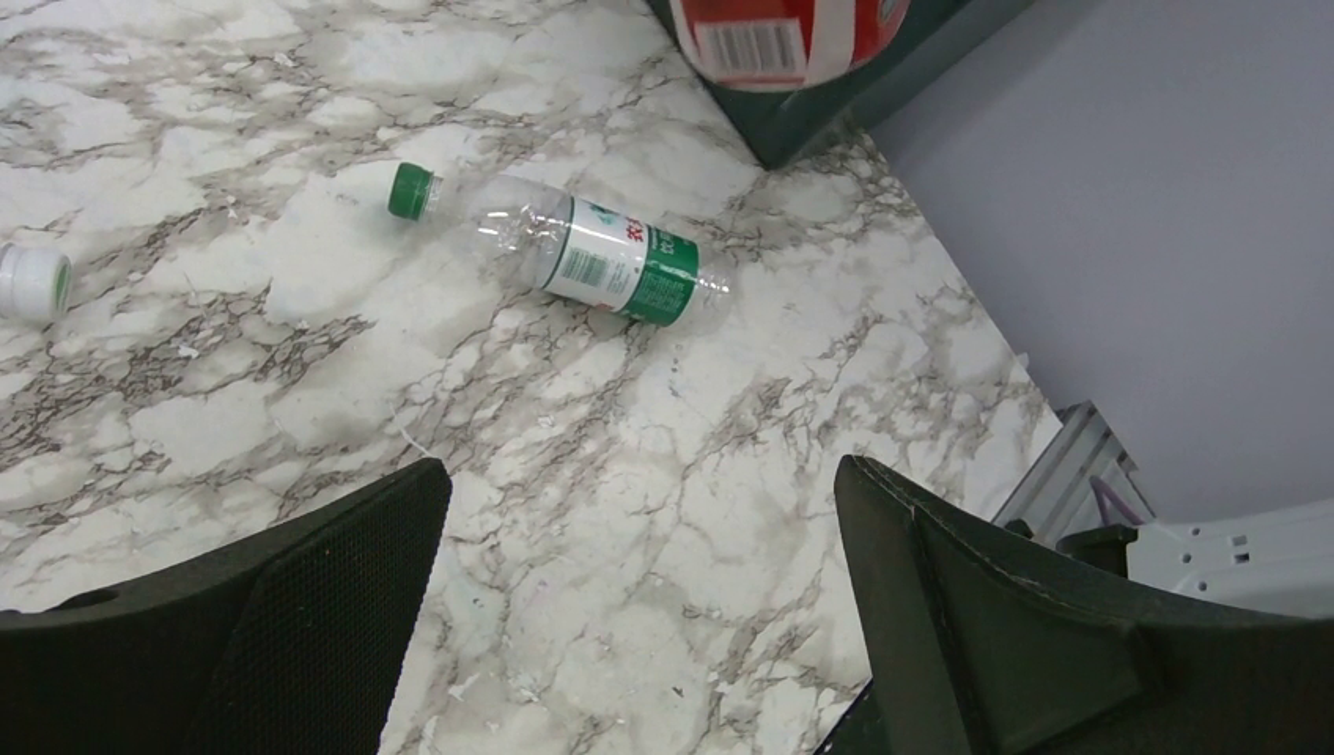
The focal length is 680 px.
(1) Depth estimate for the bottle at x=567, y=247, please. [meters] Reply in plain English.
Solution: From the viewpoint of this photo, the bottle at x=567, y=247 is 0.416 m away.
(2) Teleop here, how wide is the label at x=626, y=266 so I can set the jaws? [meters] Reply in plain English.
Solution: The estimated width of the label at x=626, y=266 is 0.060 m.
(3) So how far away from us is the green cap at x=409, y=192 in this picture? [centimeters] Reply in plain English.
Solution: The green cap at x=409, y=192 appears at a camera distance of 39.4 cm.
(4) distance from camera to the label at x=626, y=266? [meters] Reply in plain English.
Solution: The depth of the label at x=626, y=266 is 0.431 m.
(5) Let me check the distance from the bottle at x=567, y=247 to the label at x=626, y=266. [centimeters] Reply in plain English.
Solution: The distance from the bottle at x=567, y=247 to the label at x=626, y=266 is 4.0 cm.
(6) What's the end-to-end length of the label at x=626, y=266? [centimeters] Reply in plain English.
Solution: Lengthwise, the label at x=626, y=266 comes in at around 8.7 cm.
